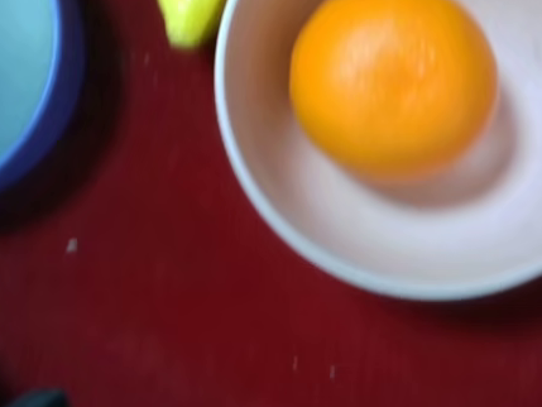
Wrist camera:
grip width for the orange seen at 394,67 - 7.2 cm
